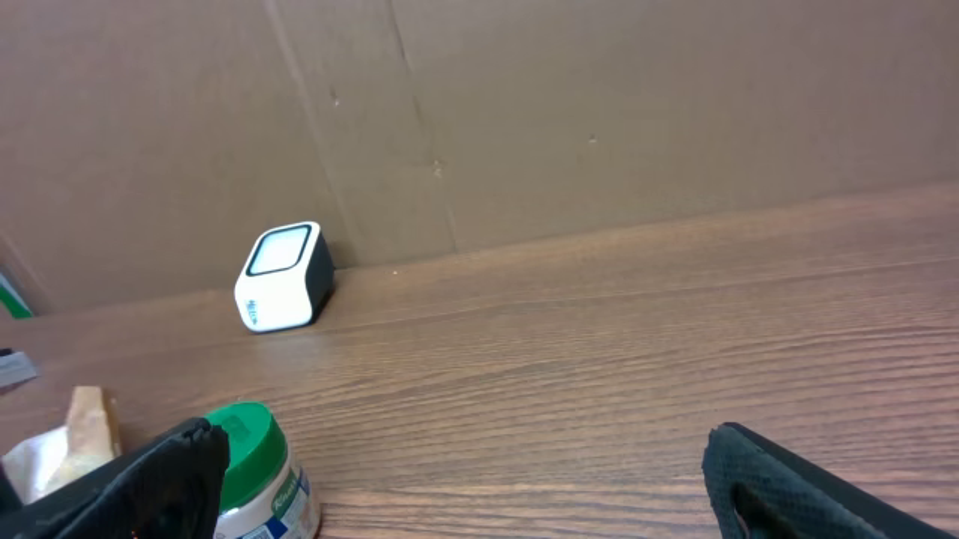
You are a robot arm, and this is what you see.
**For which would a laser rangefinder at the camera measure a shorter light flight time: the white barcode scanner or the green-lidded jar?**
the green-lidded jar

**If a radar at the camera scanned the scene, which of the white barcode scanner or the green-lidded jar would give the shorter echo delay?**
the green-lidded jar

**Suppose the white barcode scanner moved straight down the image without any sideways drift. Would it end up in the right half of the frame?**
no

